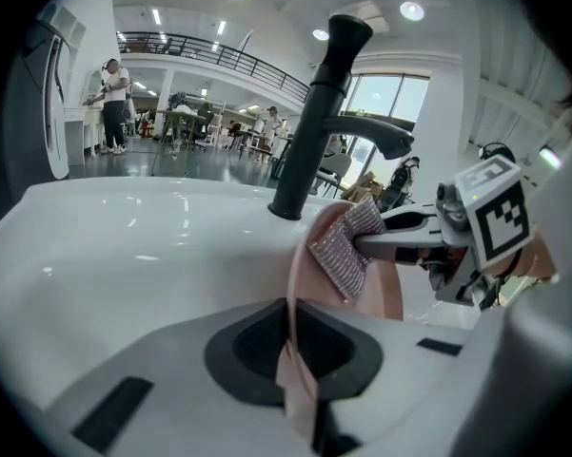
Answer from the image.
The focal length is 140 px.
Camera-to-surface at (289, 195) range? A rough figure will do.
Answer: around 16 centimeters
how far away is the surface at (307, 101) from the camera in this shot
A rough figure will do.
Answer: around 12 centimeters
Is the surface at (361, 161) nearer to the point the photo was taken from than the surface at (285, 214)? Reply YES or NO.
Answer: NO
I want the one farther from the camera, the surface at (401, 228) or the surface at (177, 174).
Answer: the surface at (177, 174)
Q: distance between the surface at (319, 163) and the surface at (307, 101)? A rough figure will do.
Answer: around 7 centimeters
